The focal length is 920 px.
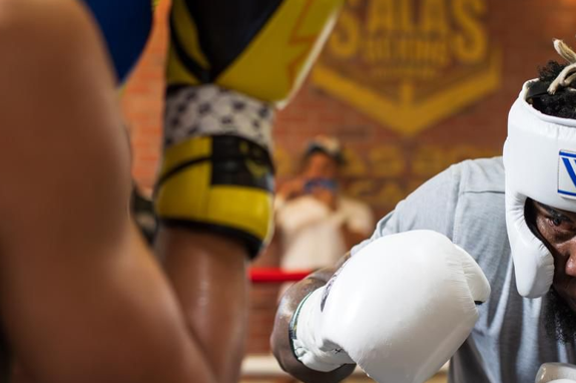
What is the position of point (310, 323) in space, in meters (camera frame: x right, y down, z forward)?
(0.03, 0.17, 1.16)

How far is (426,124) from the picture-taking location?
4.39 m

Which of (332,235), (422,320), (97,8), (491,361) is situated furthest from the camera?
(332,235)

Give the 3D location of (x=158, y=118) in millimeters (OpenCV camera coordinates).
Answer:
(-598, -335, 4294)

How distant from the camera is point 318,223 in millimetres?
3916

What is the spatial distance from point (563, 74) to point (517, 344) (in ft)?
1.22

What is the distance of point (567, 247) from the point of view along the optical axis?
1.12 meters

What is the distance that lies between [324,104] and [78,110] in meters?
3.79

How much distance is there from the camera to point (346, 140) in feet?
14.2

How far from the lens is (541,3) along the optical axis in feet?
14.9

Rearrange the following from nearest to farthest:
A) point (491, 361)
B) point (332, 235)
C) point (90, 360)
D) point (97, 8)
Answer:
point (90, 360) < point (97, 8) < point (491, 361) < point (332, 235)

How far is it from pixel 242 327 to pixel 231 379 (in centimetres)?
5

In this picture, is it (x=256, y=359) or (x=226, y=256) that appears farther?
(x=256, y=359)

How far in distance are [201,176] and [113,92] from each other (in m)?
0.14

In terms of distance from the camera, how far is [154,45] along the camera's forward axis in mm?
4221

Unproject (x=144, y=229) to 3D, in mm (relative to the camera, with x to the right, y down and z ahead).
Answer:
(-383, 101, 2462)

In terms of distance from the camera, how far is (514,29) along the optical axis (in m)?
4.50

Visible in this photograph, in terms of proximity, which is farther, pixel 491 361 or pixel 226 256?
pixel 491 361

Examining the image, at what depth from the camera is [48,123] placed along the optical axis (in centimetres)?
55

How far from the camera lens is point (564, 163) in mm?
1056

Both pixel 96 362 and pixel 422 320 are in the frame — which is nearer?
pixel 96 362

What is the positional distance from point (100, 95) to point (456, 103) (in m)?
3.96

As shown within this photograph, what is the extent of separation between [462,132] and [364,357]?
353 centimetres
